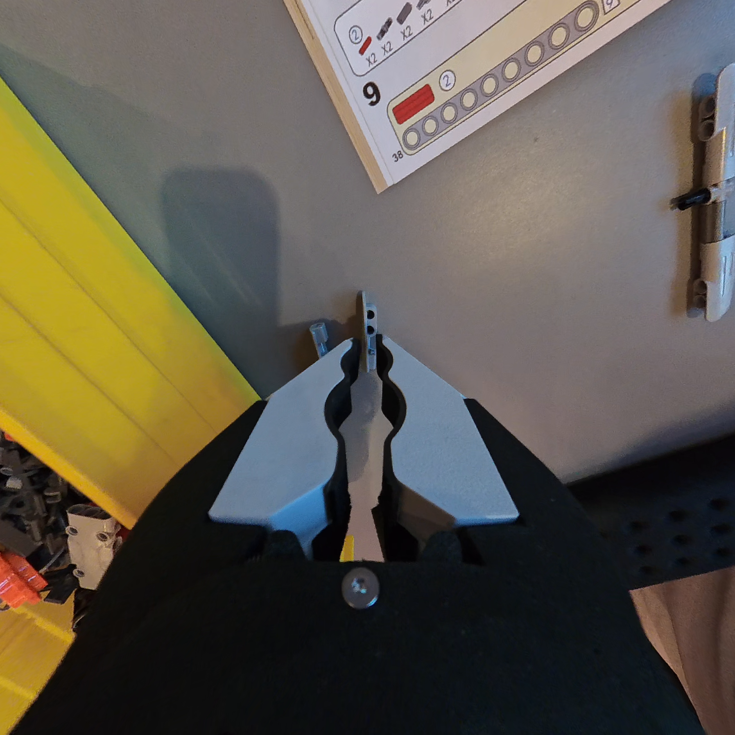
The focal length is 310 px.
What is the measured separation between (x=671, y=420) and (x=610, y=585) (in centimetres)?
18.8

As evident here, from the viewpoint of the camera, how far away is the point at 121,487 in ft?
0.278

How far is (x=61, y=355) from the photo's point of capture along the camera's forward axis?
0.090m

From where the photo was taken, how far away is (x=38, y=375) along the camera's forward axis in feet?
0.267

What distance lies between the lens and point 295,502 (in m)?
0.067

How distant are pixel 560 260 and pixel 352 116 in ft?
0.366

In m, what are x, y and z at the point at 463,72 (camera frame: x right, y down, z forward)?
(0.036, -0.111, 0.119)

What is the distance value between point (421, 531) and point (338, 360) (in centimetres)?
6.3

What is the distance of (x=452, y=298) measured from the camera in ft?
0.517

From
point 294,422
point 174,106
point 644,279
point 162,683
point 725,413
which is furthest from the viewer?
point 725,413

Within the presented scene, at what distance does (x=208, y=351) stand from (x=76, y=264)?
5.9 centimetres

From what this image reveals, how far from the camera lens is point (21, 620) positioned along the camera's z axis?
0.635 feet

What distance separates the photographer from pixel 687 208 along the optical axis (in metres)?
0.133

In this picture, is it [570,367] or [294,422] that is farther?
[570,367]

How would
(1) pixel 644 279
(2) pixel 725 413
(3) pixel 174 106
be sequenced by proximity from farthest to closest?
(2) pixel 725 413 → (1) pixel 644 279 → (3) pixel 174 106

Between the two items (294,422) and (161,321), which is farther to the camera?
(161,321)

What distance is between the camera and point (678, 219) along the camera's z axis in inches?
5.47

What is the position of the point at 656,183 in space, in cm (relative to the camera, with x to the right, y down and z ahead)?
(12.3, -7.8, 13.4)

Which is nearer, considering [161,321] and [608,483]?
[161,321]

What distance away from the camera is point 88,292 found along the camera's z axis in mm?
111

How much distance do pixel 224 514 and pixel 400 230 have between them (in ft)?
0.429

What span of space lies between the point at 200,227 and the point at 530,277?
0.158 meters

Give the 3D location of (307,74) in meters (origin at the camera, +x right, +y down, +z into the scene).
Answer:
(-0.023, -0.113, 0.123)
